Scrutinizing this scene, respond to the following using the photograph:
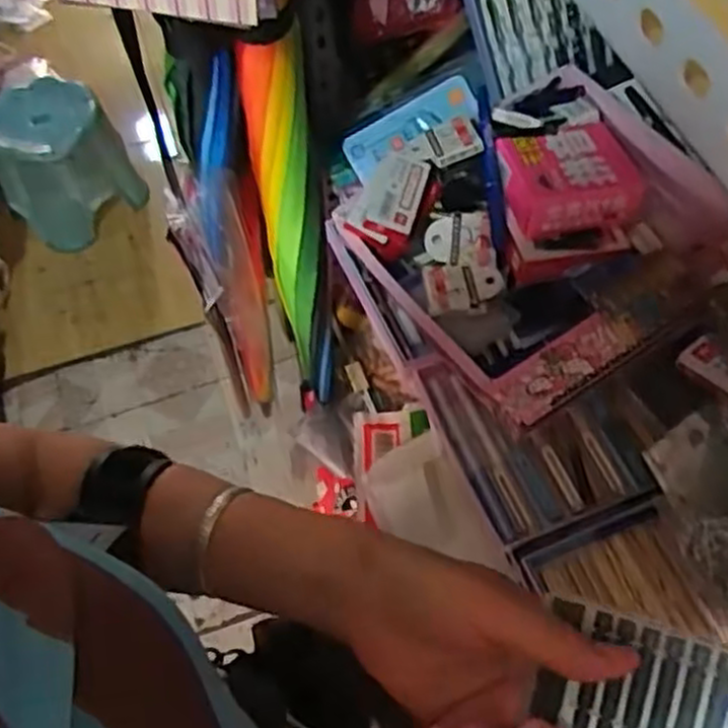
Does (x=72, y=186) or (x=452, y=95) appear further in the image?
(x=72, y=186)

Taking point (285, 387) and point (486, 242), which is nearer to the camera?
point (486, 242)

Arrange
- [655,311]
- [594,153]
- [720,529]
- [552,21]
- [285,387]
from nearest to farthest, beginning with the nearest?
[720,529], [655,311], [594,153], [552,21], [285,387]

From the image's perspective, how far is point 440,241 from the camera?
0.64m

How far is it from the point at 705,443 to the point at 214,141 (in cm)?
45.8

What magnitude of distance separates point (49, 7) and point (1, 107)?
2.438 feet

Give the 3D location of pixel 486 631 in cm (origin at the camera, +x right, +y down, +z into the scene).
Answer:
(4.8, 10.4, 29.5)

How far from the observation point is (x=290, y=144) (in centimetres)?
68.5

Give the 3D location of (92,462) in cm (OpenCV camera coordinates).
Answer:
(-14.1, 5.1, 38.8)

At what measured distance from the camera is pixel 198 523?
14.64 inches

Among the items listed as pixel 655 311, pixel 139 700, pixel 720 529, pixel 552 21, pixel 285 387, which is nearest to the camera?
pixel 139 700

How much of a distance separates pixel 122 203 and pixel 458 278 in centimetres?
134.0

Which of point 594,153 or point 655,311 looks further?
point 594,153

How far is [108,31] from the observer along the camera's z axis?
7.355 feet

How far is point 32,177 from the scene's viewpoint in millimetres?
1649

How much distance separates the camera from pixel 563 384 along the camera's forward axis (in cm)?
54.8

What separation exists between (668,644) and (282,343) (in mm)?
1403

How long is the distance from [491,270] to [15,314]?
1.46 metres

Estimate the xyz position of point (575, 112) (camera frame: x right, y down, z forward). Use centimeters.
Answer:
(17.6, -21.0, 65.8)

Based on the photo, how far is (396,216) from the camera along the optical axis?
2.021 ft

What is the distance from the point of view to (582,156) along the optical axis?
0.61 m

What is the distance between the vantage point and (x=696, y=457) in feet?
1.80

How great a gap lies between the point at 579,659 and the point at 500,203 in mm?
423
